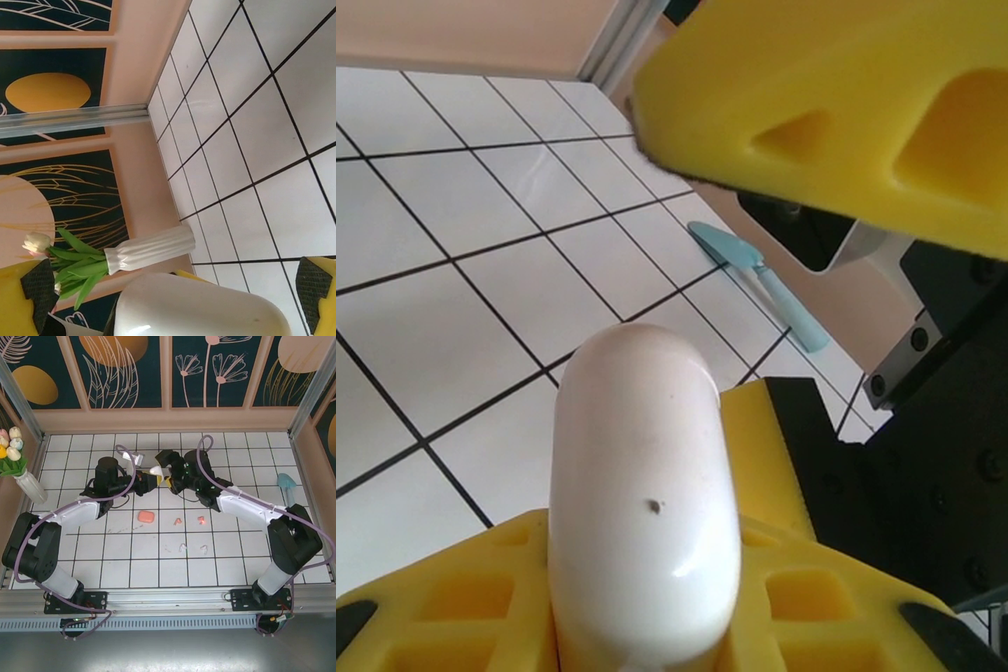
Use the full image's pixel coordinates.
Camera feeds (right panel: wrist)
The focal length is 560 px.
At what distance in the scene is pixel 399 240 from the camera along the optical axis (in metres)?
0.348

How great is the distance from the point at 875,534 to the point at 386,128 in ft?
1.422

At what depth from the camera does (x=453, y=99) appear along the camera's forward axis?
0.486 meters

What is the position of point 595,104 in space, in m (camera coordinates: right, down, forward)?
(-0.094, -0.283, 0.671)

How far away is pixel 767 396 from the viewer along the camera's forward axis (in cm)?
14.9

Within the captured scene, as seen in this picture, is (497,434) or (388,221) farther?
(388,221)

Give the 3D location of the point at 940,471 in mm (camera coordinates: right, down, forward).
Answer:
(58, 29, 124)

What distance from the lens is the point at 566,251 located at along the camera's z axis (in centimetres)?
45.3

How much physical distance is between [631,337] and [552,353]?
12.28 inches

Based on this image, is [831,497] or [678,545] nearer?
[678,545]

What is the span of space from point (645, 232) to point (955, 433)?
45.9 cm

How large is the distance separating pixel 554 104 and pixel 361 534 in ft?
1.661

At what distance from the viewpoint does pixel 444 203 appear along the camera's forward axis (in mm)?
396

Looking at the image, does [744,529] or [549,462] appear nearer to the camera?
[744,529]

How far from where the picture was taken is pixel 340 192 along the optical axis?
34.1 centimetres

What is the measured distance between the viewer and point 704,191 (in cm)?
72.5

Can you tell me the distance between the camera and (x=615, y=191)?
1.859 feet

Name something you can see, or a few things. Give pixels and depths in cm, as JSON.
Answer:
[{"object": "white case", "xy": [633, 476], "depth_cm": 5.5}]
